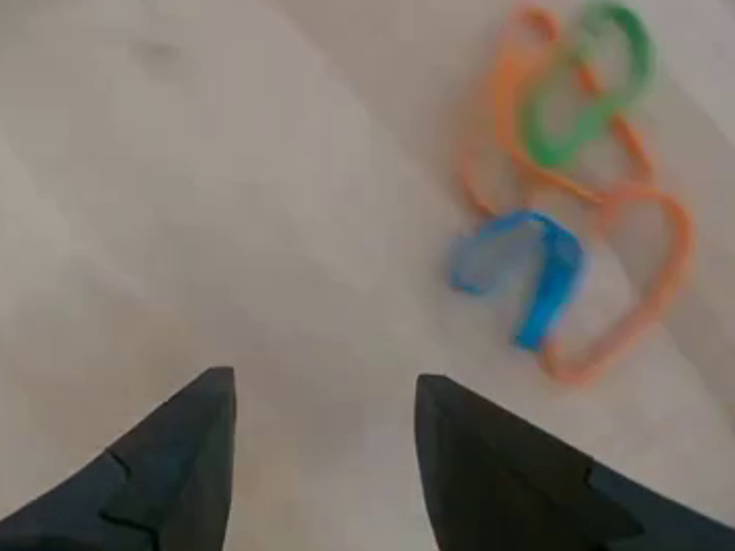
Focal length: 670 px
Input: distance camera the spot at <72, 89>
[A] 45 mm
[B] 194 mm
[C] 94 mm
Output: B
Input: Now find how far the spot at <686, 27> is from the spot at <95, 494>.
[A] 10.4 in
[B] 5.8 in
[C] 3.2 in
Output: A
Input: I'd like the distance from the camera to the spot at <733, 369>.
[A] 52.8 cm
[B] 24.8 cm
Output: B
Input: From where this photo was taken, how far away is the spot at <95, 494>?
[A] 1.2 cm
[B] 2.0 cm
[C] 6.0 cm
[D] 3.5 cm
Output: C
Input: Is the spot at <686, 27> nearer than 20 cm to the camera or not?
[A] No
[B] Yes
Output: A
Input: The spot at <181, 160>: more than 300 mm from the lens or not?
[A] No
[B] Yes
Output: A
